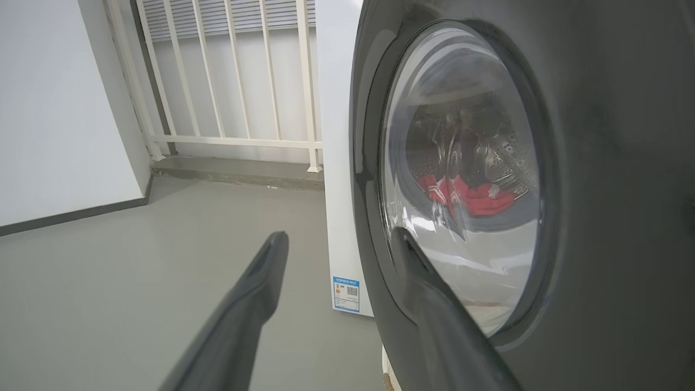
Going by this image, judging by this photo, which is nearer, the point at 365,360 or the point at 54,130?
the point at 365,360

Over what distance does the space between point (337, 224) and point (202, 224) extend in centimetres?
76.7

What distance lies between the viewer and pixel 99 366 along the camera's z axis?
53.6 centimetres

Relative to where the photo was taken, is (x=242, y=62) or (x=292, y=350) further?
(x=242, y=62)

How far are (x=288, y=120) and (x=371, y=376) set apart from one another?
105.4 centimetres

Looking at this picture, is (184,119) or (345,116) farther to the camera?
(184,119)

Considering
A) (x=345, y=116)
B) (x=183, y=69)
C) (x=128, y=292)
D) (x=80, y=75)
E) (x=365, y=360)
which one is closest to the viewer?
(x=345, y=116)

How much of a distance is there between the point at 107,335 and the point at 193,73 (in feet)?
3.634

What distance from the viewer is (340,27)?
40.7 cm

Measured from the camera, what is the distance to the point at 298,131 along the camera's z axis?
4.150 ft

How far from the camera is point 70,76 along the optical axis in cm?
99.9

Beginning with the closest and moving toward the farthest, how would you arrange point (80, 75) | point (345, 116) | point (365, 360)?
point (345, 116)
point (365, 360)
point (80, 75)

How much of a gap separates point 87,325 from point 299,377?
0.568m

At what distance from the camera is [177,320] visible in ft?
2.144

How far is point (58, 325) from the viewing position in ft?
2.060

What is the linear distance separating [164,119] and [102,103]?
0.331 meters

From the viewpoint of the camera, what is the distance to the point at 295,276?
0.793 meters

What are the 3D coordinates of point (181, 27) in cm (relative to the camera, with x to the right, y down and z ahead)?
(-72.1, -70.2, 112.5)

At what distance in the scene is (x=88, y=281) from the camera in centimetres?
77.4

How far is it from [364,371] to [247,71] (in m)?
1.197

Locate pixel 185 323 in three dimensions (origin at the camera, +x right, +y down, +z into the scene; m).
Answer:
(-0.399, 0.337, 0.644)

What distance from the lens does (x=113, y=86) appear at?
3.719 ft

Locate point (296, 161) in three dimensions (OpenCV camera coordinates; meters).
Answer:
(-0.272, -0.146, 1.440)
